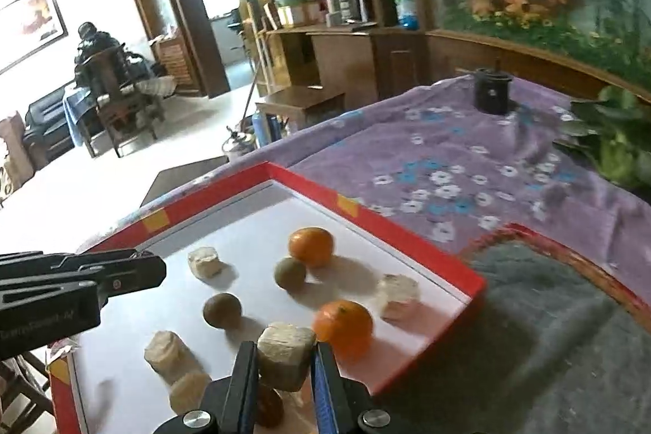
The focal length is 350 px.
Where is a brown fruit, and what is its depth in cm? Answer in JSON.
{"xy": [223, 308], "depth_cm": 21.2}
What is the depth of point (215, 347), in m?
0.217
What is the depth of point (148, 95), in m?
2.819
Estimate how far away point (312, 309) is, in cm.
22.6
